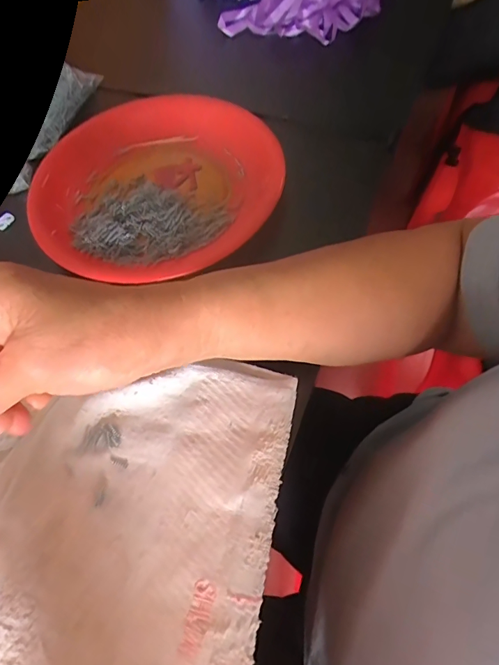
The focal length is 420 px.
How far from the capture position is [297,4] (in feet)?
1.496

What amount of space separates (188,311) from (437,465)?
16.6cm

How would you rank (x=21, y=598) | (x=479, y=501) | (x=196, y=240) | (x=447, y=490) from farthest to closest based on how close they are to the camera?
(x=196, y=240) → (x=21, y=598) → (x=447, y=490) → (x=479, y=501)

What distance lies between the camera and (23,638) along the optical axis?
0.237 metres

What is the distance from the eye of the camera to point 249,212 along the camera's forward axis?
0.366 metres

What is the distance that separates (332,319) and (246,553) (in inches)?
5.73

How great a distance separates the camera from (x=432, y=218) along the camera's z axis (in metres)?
1.083

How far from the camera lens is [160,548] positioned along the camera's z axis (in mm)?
252

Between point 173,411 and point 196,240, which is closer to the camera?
point 173,411

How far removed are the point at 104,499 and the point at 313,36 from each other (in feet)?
1.717

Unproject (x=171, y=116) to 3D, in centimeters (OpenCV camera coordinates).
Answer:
(-8.0, -22.3, 43.6)

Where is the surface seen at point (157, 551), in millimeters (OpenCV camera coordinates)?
(-55, 131, 253)

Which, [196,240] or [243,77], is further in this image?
[243,77]

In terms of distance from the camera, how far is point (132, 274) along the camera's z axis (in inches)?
13.51

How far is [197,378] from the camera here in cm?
30.1

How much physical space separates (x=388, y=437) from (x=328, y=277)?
18.8 cm

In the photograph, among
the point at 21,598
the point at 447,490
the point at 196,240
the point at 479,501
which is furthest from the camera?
the point at 196,240

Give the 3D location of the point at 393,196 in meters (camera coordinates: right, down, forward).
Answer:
(0.366, -0.344, 1.073)

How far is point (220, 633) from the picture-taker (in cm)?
22.5

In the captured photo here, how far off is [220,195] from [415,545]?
1.040ft

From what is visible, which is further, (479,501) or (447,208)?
(447,208)

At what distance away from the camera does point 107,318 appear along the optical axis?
19.3cm

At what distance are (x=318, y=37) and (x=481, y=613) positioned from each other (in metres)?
0.549
